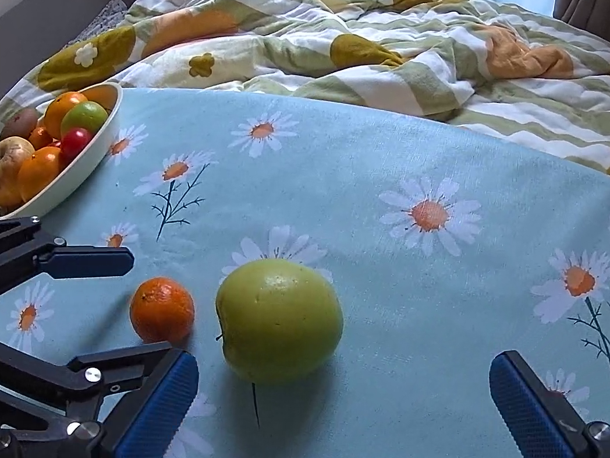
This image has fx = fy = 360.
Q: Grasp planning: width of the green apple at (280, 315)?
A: 49 millimeters.
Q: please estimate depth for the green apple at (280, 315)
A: 128 millimeters.
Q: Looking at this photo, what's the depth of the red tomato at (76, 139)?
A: 229 millimeters.
